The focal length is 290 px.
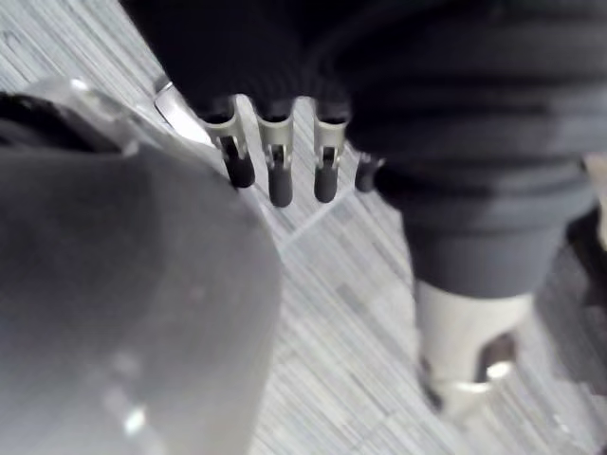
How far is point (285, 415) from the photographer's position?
55.4cm

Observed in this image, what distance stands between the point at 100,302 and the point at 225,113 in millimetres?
73

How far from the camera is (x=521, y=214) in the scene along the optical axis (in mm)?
73

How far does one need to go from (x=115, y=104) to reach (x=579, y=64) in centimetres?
15.6

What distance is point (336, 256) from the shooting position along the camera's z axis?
55.2 centimetres

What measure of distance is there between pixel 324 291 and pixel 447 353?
44.5 centimetres

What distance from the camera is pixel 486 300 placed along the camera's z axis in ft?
0.322

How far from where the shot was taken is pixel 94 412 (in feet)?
0.220

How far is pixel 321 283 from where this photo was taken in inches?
21.71

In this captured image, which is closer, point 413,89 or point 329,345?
point 413,89

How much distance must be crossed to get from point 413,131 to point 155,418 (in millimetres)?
101

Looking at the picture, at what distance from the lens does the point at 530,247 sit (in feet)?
0.271

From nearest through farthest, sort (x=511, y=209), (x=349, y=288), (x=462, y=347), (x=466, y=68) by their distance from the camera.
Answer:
(x=466, y=68) < (x=511, y=209) < (x=462, y=347) < (x=349, y=288)

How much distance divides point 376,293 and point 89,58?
0.634 meters

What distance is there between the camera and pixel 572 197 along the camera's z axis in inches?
2.80

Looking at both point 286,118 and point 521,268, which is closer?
point 521,268

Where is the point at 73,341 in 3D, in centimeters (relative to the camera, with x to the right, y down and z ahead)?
(-5.5, 2.4, 6.6)

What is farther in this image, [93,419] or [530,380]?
[530,380]

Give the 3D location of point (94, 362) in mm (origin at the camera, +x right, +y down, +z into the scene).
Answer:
(-52, 30, 69)

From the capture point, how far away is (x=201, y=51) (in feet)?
0.232

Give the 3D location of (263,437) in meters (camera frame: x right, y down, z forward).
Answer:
(-0.092, 0.385, 0.552)

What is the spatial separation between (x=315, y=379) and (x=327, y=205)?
339 mm

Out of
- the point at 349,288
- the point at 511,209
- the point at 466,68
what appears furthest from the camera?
the point at 349,288
